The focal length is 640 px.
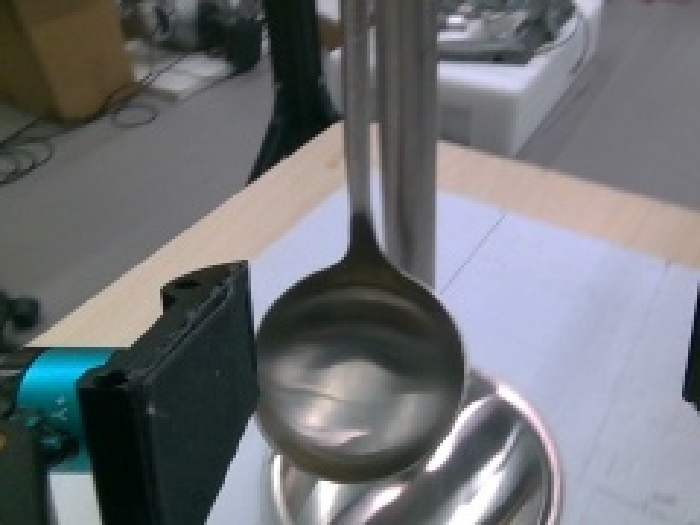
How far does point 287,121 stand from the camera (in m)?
1.397

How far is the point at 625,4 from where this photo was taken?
2.782 m

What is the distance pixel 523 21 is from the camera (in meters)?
1.965

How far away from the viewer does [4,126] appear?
2.102 meters

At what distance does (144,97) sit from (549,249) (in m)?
2.026

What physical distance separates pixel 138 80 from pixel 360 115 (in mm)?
2240

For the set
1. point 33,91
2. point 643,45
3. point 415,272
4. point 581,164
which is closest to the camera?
point 415,272

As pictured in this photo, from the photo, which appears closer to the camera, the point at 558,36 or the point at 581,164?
the point at 581,164

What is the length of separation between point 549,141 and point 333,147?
4.662ft

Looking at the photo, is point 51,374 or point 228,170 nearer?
point 51,374

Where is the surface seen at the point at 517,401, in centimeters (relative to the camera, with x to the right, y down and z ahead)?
(9.2, 7.6, 33.9)

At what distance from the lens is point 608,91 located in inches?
82.68

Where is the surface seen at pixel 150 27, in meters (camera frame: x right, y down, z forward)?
(-0.698, -0.829, 2.324)

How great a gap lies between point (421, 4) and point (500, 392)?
233 millimetres

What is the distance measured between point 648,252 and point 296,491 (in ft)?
1.027

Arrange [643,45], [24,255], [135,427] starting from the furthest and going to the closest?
[643,45] > [24,255] > [135,427]

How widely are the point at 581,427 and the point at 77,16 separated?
206.1 cm

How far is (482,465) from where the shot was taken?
1.017ft

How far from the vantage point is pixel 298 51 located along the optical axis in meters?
1.313

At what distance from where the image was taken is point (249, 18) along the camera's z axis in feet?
7.445

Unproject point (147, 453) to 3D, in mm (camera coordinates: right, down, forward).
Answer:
(-22, 21, 72)

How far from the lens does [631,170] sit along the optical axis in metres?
1.708

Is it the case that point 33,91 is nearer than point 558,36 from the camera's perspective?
No
